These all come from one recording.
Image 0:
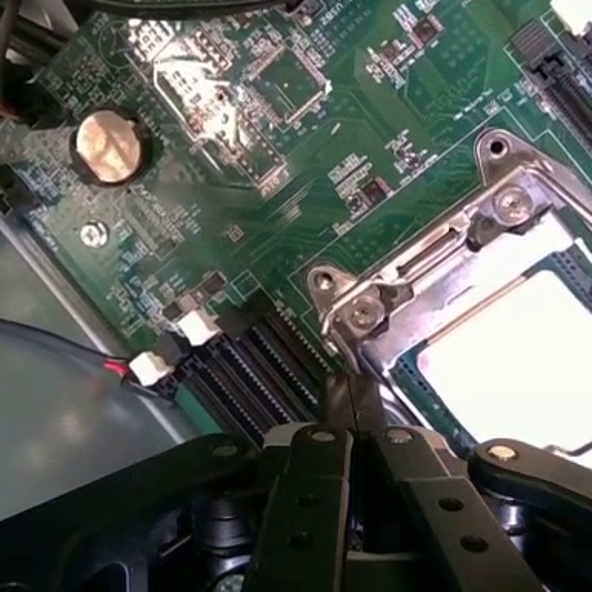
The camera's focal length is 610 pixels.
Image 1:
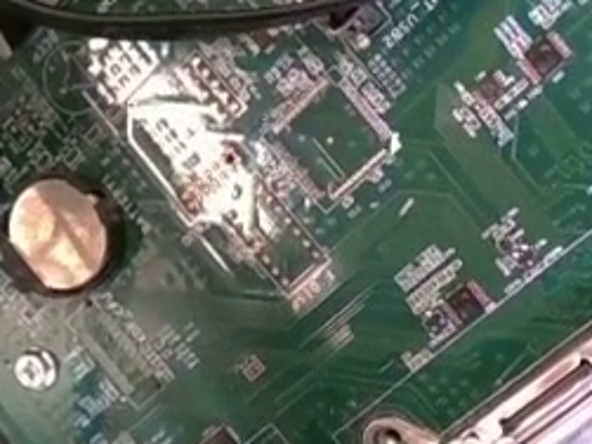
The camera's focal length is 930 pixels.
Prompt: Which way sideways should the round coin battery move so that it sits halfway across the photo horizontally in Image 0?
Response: Right.

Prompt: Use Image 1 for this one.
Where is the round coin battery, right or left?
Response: Left.

